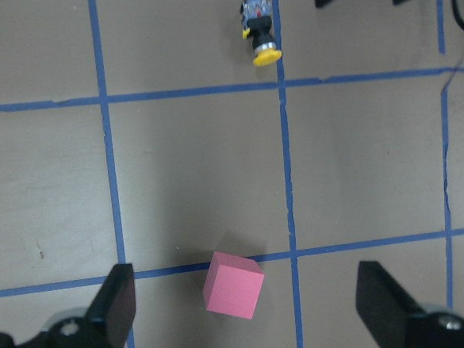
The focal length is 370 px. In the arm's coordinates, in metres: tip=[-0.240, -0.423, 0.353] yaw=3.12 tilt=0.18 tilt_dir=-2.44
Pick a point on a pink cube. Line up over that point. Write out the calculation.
Pink cube: pixel (232, 288)
Where the gripper would land: (196, 187)
Gap right in the image ≈ 0.038 m
Gap up in the image ≈ -0.120 m
Image right, in the arm's axes = (cos(yaw), sin(yaw)) = (cos(3.12), sin(3.12)) = (-1.000, 0.022)
Image up, in the arm's axes = (-sin(yaw), cos(yaw)) = (-0.022, -1.000)
Move = gap right · image right + gap up · image up = 0.038 · (-1.000, 0.022) + (-0.120) · (-0.022, -1.000) = (-0.035, 0.121) m
Goal = tip + move = (-0.240, -0.423) + (-0.035, 0.121) = (-0.275, -0.302) m
Length of the move = √((-0.035)² + 0.121²) = 0.126 m
Lined up to begin with (within 0.02 m)? 0.126 ≥ 0.02, so no
